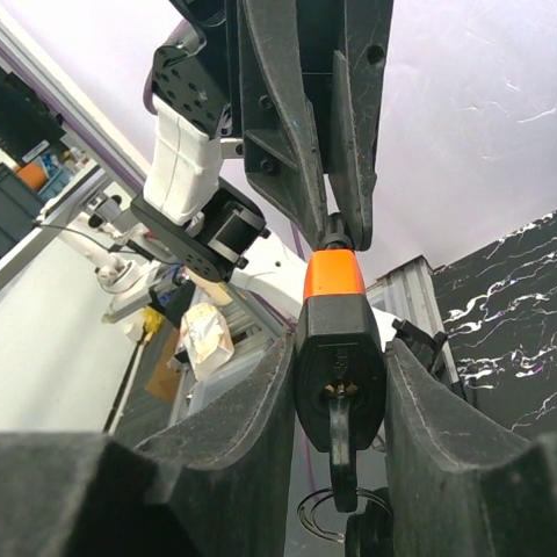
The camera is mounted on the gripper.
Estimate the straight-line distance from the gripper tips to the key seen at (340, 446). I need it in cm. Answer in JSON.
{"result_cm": 3.8}
